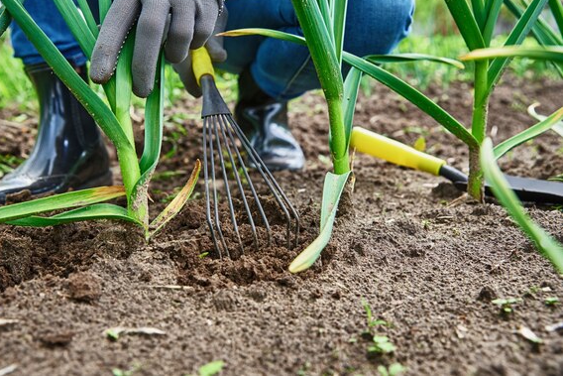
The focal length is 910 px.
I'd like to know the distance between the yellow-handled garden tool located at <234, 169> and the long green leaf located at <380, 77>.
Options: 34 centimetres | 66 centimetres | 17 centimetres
17 centimetres
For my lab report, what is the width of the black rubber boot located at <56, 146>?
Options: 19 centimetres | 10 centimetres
10 centimetres
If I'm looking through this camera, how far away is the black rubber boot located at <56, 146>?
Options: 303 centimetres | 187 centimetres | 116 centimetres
116 centimetres
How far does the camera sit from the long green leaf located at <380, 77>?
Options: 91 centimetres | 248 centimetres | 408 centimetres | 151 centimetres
91 centimetres
